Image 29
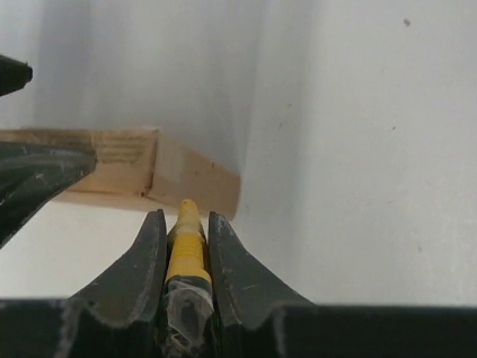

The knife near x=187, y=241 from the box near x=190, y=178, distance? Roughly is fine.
13 cm.
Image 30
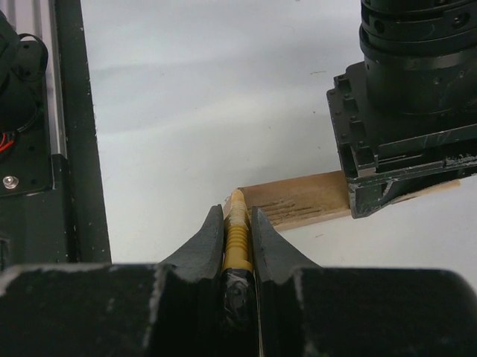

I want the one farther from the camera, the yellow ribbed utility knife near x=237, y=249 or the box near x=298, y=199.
The box.
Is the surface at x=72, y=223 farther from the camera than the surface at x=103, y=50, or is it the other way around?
The surface at x=103, y=50.
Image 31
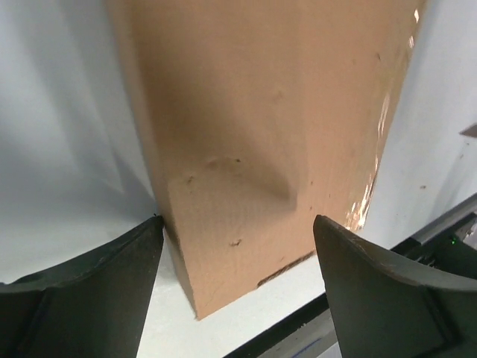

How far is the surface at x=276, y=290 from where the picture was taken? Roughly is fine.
27 cm.
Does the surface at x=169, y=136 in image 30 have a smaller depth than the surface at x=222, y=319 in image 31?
No.
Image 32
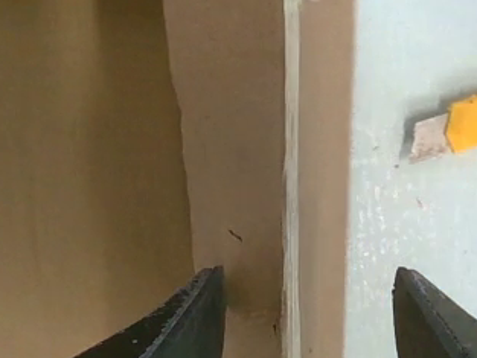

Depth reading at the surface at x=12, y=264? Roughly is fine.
24 cm.
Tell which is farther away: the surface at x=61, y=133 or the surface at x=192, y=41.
The surface at x=61, y=133.
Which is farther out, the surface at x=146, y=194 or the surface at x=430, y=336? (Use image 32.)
The surface at x=146, y=194.
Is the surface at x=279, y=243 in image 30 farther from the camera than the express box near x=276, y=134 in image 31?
No.
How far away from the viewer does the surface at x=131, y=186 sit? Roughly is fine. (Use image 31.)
14 cm.
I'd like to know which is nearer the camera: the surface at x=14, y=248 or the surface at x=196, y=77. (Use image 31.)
The surface at x=196, y=77.
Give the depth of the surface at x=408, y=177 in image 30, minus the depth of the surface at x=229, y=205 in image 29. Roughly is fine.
-16 cm.
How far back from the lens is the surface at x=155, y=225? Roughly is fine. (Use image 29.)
13 cm.
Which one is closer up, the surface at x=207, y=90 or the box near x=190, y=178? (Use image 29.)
The box near x=190, y=178.
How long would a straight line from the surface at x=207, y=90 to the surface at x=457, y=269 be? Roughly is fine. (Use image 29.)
21 cm.
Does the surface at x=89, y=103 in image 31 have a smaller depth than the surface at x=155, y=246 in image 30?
Yes.
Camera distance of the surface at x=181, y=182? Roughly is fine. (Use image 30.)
35 cm.
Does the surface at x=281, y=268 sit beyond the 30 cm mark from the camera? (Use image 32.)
No.
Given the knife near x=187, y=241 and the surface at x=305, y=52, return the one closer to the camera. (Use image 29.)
The knife near x=187, y=241.
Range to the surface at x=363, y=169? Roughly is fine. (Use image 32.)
27 cm.
